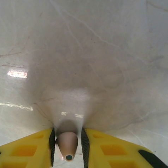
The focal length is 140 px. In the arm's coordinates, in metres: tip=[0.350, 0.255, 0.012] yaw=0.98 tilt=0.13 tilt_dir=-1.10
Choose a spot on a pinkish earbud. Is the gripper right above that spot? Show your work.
Pinkish earbud: at (67, 144)
Where the gripper would land: (68, 135)
Offset right in the image ≈ 0.000 m
Offset up in the image ≈ 0.004 m
Image right, in the arm's axes = (cos(yaw), sin(yaw)) = (cos(0.98), sin(0.98)) = (0.557, 0.830)
Image up, in the arm's axes = (-sin(yaw), cos(yaw)) = (-0.830, 0.557)
Move = offset right · image right + offset up · image up = 0.000 · (0.557, 0.830) + 0.004 · (-0.830, 0.557) = (-0.003, 0.002) m
Goal = tip + move = (0.350, 0.255) + (-0.003, 0.002) = (0.347, 0.257) m
Distance to move = √((-0.003)² + 0.002²) = 0.004 m
Lined up (within 0.02 m)? 0.004 < 0.02, so yes
